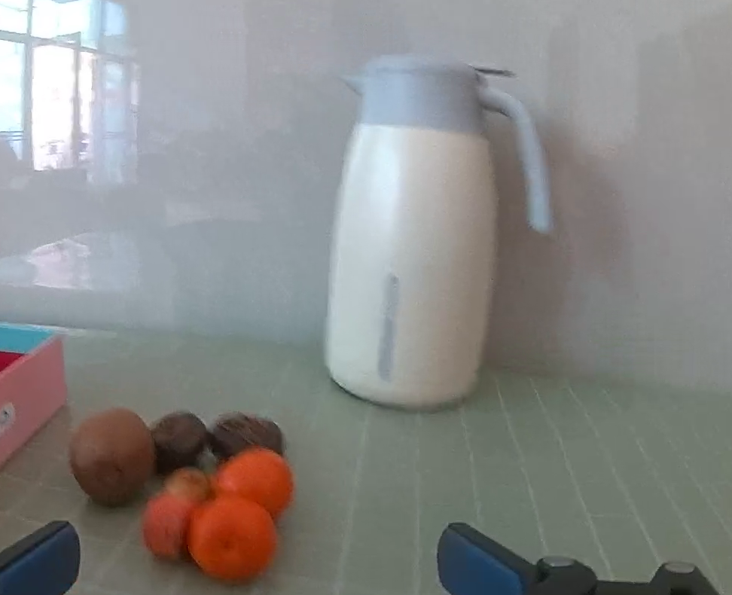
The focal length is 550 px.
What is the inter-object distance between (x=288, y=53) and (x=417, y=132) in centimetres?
19.3

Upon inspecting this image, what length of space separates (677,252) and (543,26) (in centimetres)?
25.0

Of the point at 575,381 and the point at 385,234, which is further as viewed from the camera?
the point at 575,381

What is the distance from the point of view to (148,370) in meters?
0.45

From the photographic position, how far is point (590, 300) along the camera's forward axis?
0.53 m

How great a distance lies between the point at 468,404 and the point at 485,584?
350mm

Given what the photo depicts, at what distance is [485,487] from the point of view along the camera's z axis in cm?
33.3

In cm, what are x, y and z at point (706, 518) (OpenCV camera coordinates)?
(24.0, 13.4, 31.3)

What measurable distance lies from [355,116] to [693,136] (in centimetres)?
34.1

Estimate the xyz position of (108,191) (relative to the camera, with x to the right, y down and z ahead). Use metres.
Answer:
(-0.266, -0.121, 0.547)

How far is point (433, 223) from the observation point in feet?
1.31

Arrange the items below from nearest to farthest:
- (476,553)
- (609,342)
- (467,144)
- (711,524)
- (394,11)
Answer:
(476,553) < (711,524) < (467,144) < (394,11) < (609,342)

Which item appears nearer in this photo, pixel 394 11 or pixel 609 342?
pixel 394 11

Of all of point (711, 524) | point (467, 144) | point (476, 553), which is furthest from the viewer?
point (467, 144)

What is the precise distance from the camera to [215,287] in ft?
1.83

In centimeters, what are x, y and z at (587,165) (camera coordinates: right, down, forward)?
(21.5, -13.2, 50.4)

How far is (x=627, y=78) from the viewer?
480mm

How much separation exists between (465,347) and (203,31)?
0.39 m

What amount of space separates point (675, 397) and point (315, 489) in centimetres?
40.3

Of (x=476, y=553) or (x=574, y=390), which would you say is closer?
(x=476, y=553)

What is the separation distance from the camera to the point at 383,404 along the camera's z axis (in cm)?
43.0

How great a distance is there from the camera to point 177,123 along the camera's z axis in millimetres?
527

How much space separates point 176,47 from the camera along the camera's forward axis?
1.671 feet
